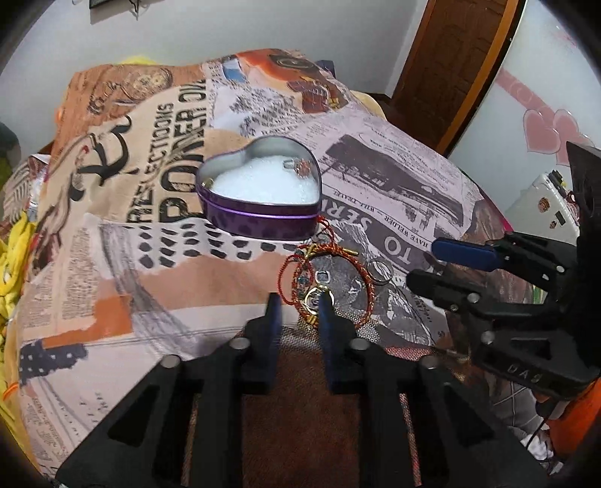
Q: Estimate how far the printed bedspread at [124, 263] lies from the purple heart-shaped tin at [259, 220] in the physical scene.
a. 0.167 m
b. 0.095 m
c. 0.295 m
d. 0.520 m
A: b. 0.095 m
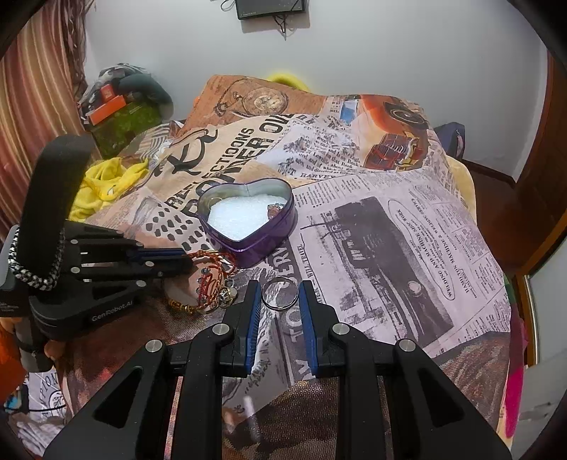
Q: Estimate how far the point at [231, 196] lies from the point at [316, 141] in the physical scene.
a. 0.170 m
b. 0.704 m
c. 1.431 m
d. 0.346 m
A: a. 0.170 m
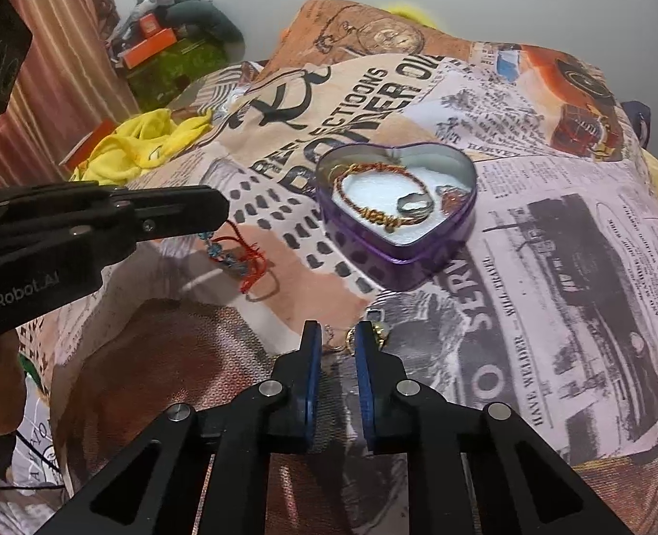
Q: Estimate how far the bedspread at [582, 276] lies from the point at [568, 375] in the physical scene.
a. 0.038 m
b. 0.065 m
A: b. 0.065 m
